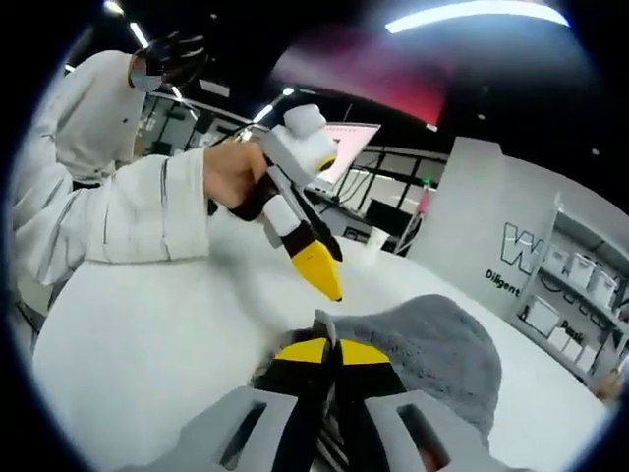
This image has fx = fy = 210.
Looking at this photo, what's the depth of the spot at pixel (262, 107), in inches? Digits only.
170.9
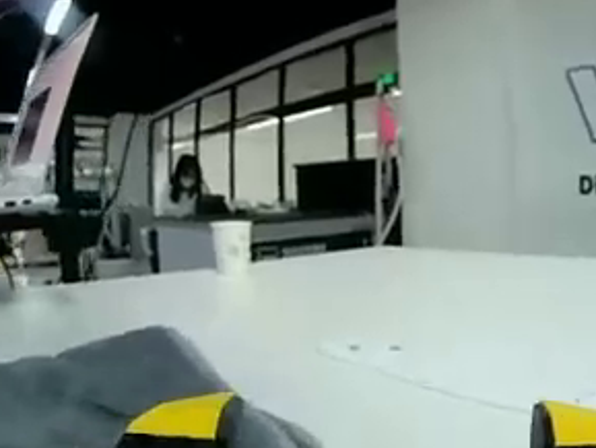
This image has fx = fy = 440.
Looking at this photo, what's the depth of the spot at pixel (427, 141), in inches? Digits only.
105.5
